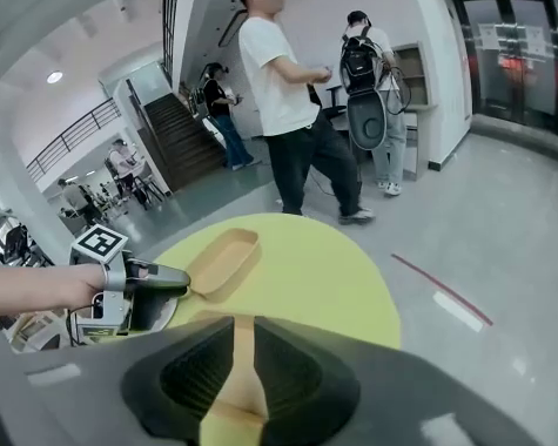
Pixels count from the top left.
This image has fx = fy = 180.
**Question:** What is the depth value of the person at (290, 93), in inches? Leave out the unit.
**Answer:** 31.5

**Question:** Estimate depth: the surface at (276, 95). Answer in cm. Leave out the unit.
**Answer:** 79.6

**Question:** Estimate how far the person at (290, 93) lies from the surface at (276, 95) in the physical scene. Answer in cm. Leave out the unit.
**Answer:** 7.4

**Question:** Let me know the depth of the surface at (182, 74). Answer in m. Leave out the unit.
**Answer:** 2.970

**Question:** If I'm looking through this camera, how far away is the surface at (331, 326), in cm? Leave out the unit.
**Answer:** 22.2

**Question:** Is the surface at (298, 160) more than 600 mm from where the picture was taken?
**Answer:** yes

